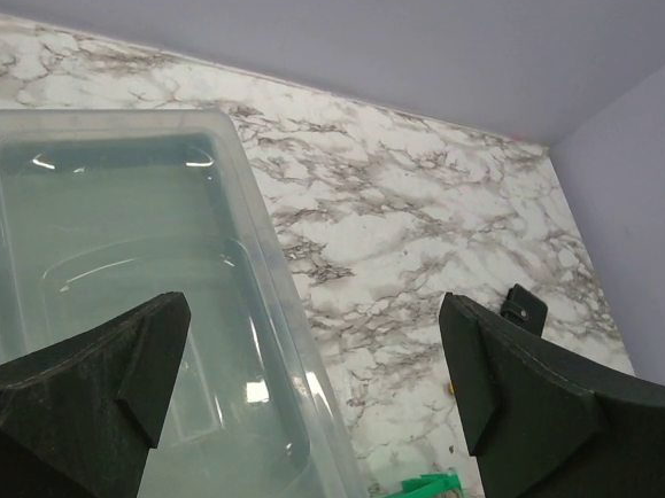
Can you estimate how far point (511,301) is from point (102,446)?
(a) 13in
(b) 28in

(b) 28in

What's the range from the camera to point (567,413)? Round it.

3in.

How far into the scene is point (567,138), counting from the camera?
(a) 18in
(b) 183in
(c) 84in
(d) 39in

(d) 39in

Point (500,410) and point (595,384): which is further from the camera?
(a) point (595,384)
(b) point (500,410)

(b) point (500,410)

